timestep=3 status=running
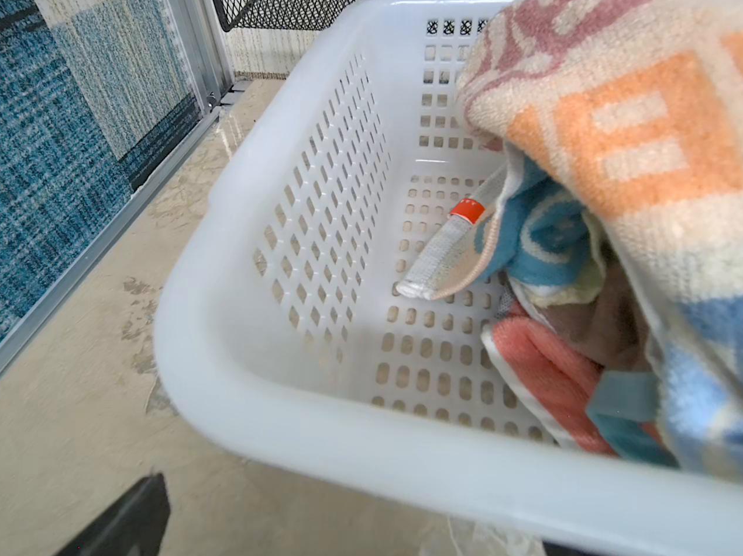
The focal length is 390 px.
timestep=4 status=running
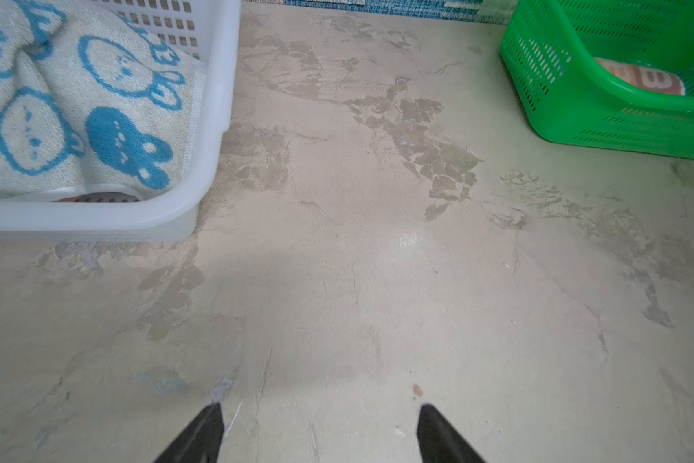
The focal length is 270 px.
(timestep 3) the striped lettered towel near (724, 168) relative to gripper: 7.6 cm to the right, 6.3 cm up and 1.4 cm forward
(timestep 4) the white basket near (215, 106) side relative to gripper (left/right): left
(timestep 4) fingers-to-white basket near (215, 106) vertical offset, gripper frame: 7.9 cm up
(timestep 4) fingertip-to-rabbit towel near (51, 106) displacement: 16.3 cm to the left, 7.9 cm up and 12.4 cm forward
